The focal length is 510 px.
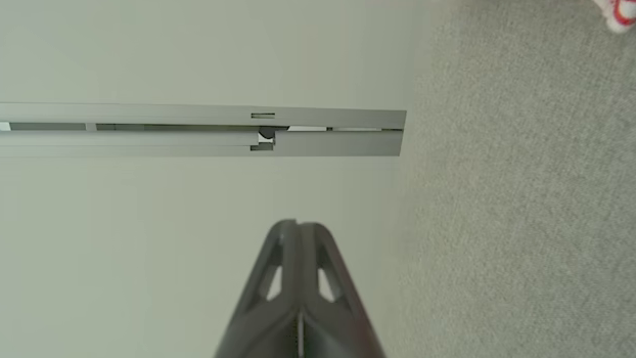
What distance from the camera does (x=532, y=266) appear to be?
228mm

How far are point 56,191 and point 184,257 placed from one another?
0.174 m

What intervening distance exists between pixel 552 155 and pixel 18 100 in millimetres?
524

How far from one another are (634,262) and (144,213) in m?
0.538

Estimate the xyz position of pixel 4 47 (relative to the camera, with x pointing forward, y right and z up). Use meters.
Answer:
(0.501, -0.323, 0.136)

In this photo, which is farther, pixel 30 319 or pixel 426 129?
pixel 30 319

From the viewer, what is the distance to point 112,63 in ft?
1.702

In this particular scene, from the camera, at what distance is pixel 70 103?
1.734 feet

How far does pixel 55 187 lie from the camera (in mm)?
566

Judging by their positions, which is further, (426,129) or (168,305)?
(168,305)

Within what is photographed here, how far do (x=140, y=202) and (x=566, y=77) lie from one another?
50.7cm

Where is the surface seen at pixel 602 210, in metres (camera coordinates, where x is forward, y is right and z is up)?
(0.185, 0.101, -0.011)

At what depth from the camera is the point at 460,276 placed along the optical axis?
30.2cm

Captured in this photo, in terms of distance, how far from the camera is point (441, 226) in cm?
33.4

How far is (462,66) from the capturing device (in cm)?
30.6

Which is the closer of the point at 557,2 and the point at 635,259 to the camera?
the point at 635,259

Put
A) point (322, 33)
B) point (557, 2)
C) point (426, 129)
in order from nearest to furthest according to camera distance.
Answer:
point (557, 2) < point (426, 129) < point (322, 33)

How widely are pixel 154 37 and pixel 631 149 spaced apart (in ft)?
1.515

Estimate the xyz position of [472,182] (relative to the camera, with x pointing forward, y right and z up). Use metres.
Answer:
(0.288, 0.087, -0.003)

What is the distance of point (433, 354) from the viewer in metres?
0.341

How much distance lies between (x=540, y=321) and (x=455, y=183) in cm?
10.9

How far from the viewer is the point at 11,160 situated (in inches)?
21.67

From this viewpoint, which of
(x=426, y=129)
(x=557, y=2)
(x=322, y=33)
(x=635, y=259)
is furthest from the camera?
(x=322, y=33)
